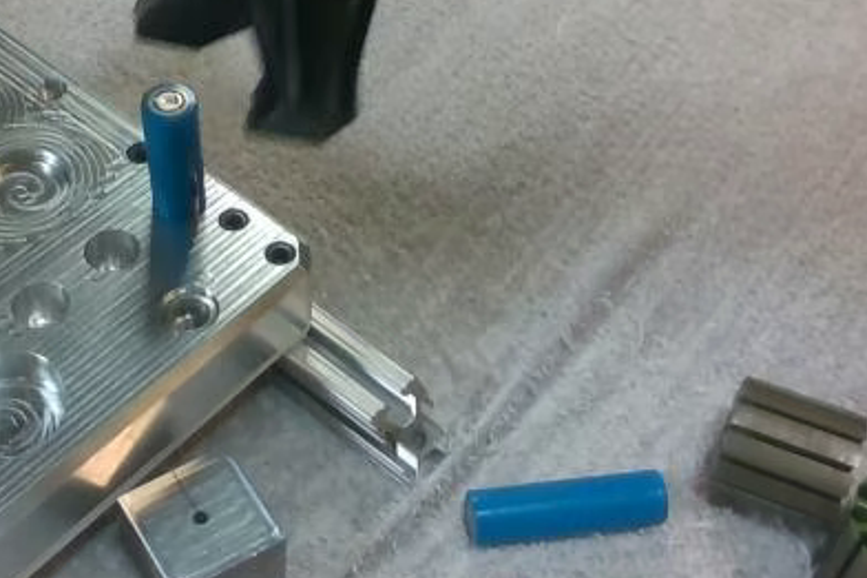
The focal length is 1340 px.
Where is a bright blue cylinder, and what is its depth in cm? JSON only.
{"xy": [169, 105], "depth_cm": 42.3}
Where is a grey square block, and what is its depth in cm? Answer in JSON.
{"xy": [209, 543], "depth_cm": 41.3}
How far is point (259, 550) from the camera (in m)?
0.41
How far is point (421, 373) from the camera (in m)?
0.49
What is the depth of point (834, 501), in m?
0.43
